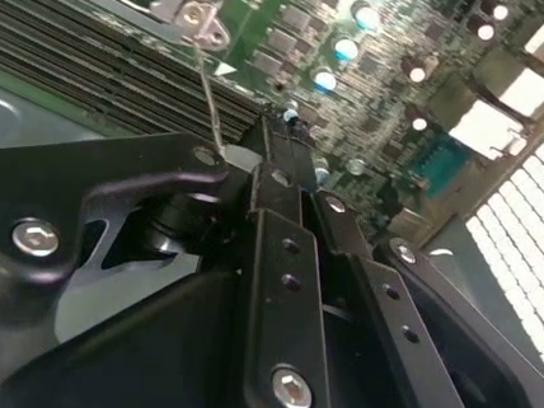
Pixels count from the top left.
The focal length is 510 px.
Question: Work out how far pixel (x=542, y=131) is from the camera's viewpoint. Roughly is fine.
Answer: about 18 centimetres

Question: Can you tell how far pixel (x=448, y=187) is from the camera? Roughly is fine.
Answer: about 22 centimetres

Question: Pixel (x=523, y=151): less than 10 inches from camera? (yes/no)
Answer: yes

